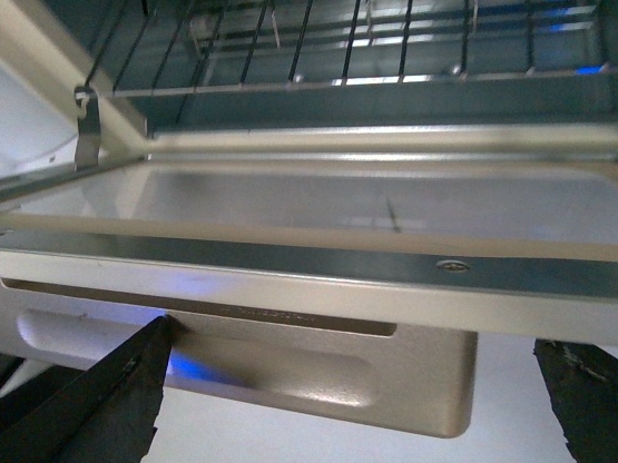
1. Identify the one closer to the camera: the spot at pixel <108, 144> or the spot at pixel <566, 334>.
The spot at pixel <566, 334>.
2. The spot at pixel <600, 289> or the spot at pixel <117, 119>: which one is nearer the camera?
The spot at pixel <600, 289>.
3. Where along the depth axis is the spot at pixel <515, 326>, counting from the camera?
Approx. 7.1 cm.
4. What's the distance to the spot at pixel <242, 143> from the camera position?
Approx. 23.6 cm.
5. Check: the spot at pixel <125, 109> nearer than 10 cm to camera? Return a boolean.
False
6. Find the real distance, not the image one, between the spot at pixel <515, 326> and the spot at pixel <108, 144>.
Approx. 22.8 cm.
